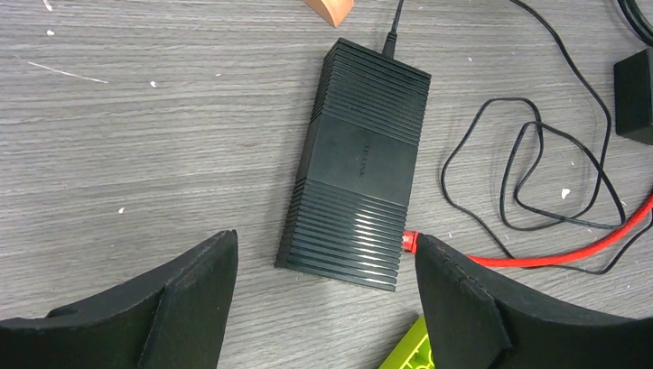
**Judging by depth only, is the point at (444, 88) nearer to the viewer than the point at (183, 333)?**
Nope

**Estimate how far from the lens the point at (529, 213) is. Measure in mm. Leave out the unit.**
292

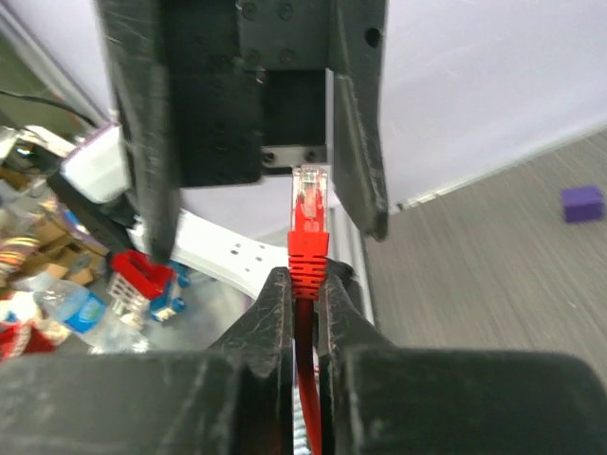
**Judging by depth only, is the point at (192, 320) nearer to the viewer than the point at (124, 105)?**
Nope

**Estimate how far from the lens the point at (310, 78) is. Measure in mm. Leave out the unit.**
186

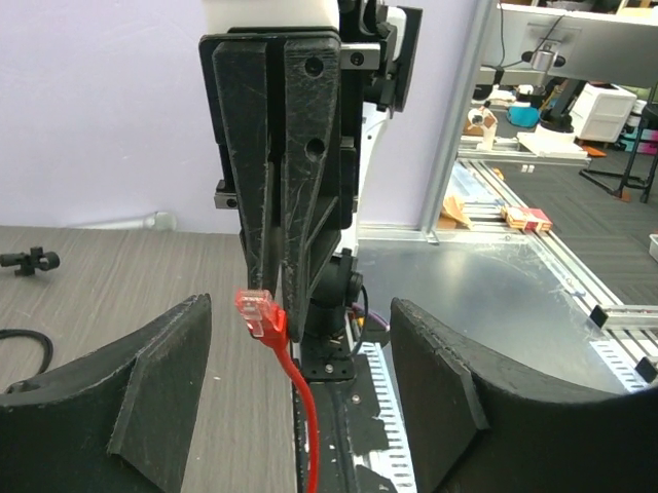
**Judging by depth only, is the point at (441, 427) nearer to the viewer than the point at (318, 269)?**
Yep

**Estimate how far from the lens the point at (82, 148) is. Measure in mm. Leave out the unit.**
778

